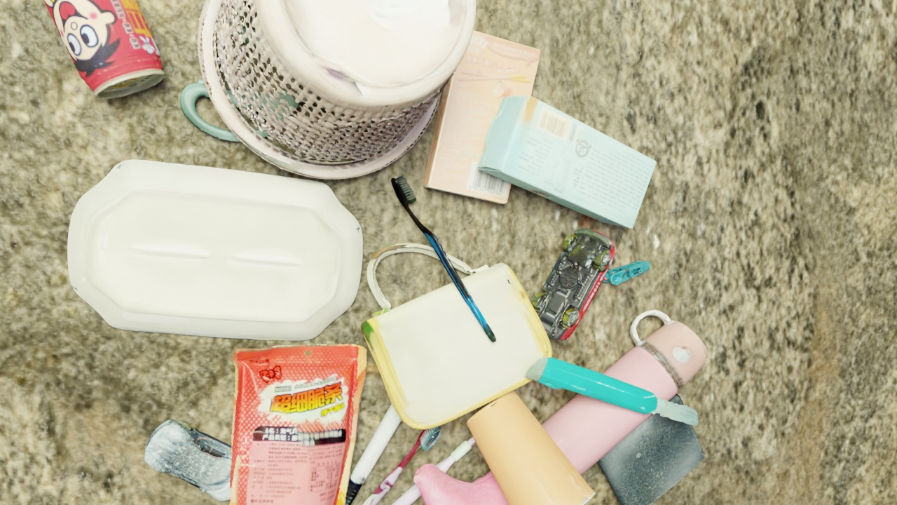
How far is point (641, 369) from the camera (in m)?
0.655
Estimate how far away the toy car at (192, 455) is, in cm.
61.4
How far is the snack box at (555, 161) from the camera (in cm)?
63.5
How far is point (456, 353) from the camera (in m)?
0.612
